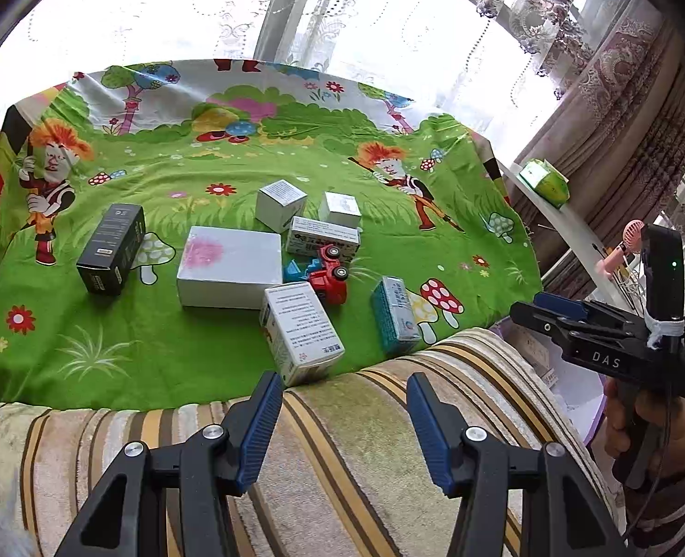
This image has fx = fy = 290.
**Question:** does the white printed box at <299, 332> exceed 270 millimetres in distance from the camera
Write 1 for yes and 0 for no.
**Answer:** 0

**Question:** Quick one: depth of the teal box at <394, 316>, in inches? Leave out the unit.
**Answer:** 9.9

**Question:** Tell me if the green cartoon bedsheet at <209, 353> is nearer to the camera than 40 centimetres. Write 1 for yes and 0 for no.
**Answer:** 1

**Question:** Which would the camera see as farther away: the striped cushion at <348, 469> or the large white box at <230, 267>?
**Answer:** large white box

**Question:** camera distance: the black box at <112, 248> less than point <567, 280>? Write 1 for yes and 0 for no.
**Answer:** 1

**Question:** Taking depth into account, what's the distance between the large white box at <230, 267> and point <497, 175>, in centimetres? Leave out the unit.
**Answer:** 54.4

